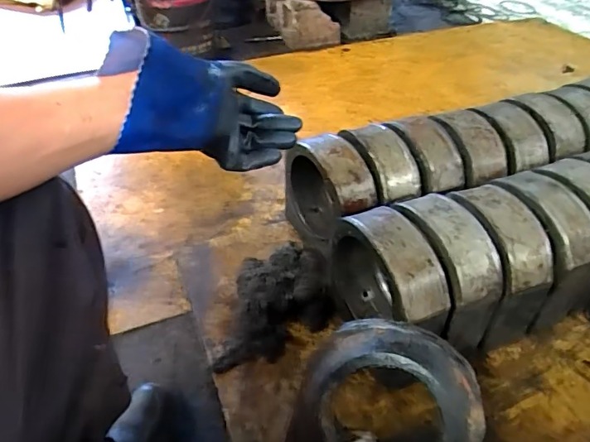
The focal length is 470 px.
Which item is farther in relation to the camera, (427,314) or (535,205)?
(535,205)

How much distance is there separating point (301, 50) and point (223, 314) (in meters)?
1.314

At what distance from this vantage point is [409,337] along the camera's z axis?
58.3cm

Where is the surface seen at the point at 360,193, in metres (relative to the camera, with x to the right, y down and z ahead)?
(0.118, -0.051, 0.860)

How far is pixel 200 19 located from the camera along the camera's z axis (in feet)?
5.383

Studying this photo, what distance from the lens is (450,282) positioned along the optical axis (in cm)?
70.7

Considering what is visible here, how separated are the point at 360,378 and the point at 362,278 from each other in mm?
170

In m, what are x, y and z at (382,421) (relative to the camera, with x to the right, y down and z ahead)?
(0.138, 0.316, 0.744)

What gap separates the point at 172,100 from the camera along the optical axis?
44.0 cm

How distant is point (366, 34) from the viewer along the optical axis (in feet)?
6.408

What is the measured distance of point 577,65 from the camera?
1.684 metres

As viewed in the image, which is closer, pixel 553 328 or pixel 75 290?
pixel 75 290

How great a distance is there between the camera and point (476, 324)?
76.5cm

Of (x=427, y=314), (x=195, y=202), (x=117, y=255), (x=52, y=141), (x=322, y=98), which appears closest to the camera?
(x=52, y=141)

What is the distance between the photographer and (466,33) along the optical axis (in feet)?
6.639

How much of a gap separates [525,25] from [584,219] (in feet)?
5.702

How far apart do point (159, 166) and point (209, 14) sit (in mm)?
673

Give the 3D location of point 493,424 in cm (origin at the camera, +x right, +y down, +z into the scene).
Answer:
(31.1, 31.9, 74.0)

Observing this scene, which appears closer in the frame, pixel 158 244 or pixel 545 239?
pixel 545 239

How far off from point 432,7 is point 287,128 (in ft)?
6.726

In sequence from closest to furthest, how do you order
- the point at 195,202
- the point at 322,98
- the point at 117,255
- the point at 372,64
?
the point at 117,255 < the point at 195,202 < the point at 322,98 < the point at 372,64

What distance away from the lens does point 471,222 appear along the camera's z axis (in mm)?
741

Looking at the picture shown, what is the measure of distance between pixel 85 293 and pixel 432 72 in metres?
1.621
